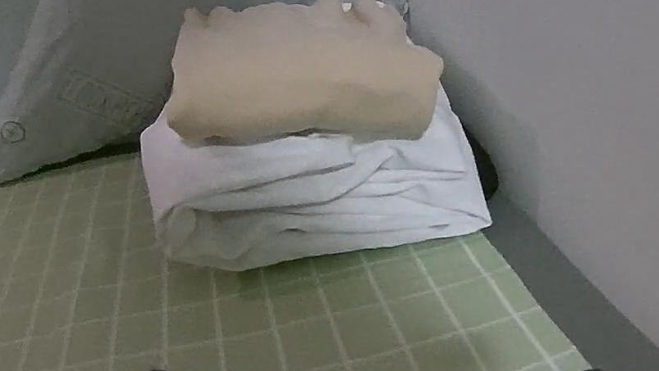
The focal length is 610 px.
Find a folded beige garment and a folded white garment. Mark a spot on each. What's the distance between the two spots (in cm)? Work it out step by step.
Folded beige garment: at (300, 72), depth: about 40.8 cm
Folded white garment: at (318, 196), depth: about 40.9 cm
Offset in the image plane: about 8.6 cm
Depth offset = 40.9 - 40.8 = 0.1 cm
Total distance = sqrt(offset in the image plane^2 + depth offset^2) = sqrt(8.6^2 + 0.1^2) = 8.6 cm
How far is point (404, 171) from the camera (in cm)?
42.0
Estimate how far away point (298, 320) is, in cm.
38.5
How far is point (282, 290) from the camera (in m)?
0.413
